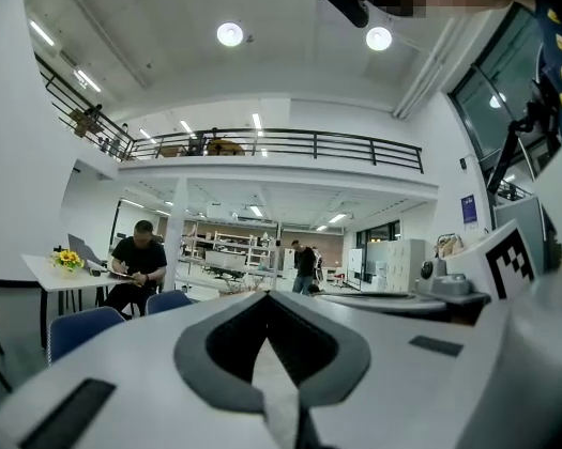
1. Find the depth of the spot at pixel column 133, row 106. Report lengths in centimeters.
345.3 centimeters.
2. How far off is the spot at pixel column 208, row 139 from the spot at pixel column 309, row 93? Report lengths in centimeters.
272.5 centimeters.
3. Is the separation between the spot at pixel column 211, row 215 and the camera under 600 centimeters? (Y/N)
Y.
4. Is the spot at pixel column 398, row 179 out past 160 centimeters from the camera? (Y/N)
Y.
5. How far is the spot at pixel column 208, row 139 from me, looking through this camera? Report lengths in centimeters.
337.2 centimeters.
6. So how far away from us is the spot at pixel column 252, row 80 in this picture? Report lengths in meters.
3.221 meters.
